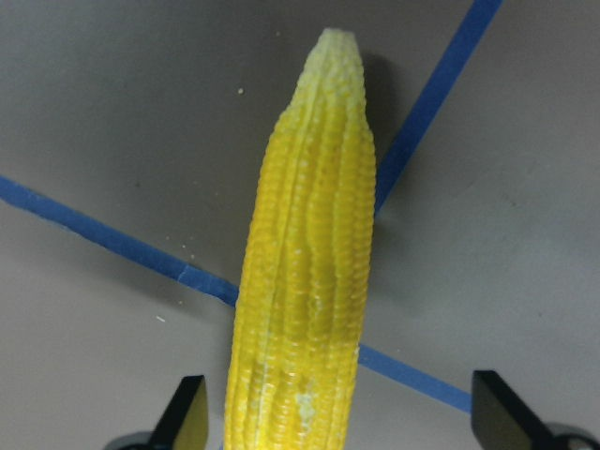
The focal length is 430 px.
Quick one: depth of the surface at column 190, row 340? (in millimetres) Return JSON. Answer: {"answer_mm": 207}
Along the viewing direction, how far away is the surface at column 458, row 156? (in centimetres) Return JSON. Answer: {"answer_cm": 18.6}
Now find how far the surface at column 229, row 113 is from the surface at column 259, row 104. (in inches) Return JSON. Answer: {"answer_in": 0.5}
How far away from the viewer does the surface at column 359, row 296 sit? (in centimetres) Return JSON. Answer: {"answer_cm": 15.9}
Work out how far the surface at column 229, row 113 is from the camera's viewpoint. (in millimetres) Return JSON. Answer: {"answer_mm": 180}
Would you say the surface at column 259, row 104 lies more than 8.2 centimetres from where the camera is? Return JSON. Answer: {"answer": true}
